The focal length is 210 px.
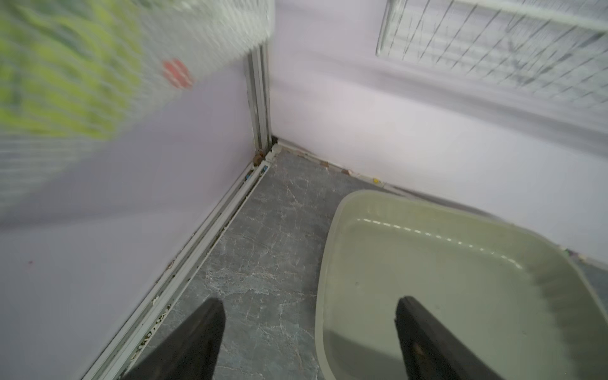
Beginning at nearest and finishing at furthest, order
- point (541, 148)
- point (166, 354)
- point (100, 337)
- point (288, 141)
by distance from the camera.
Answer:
point (166, 354) < point (100, 337) < point (541, 148) < point (288, 141)

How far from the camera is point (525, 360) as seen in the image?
27.5cm

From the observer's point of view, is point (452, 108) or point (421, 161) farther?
point (421, 161)

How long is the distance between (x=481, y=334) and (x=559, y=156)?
26.7 cm

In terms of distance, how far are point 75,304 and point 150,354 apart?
0.928ft

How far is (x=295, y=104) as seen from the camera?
42.2 centimetres

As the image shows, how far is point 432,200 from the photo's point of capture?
44.0cm

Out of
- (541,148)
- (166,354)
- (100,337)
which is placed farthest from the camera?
(541,148)

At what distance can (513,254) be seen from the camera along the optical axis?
35.9cm

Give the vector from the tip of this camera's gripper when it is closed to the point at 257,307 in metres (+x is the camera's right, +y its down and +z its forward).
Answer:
(-0.068, 0.106, 0.202)

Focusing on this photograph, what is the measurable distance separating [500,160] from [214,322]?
44.9 cm

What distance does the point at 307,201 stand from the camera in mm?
407

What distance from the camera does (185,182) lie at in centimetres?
33.4

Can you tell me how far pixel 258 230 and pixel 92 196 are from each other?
0.692ft

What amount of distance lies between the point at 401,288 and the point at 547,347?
19.4 cm

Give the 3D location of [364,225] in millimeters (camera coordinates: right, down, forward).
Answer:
(105, 64, 385)

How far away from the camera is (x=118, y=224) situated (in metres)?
0.255

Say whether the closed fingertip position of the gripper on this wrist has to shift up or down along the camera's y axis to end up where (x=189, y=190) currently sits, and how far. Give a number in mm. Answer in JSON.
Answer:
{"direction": "up", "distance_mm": 46}

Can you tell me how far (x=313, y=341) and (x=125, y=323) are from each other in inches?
10.54

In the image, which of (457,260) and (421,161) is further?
(421,161)

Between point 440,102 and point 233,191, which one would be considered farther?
point 233,191

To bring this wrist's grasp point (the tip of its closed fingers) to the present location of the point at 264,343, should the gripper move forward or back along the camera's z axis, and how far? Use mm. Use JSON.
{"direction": "forward", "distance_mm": 178}

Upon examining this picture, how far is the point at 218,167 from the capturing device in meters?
0.397

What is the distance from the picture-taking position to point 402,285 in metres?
0.327

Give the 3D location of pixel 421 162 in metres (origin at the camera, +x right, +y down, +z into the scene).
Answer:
(0.215, -0.044, 0.401)

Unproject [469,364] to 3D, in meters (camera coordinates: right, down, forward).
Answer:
(0.046, 0.047, 0.060)

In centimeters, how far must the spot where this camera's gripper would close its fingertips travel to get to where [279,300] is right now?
23.6
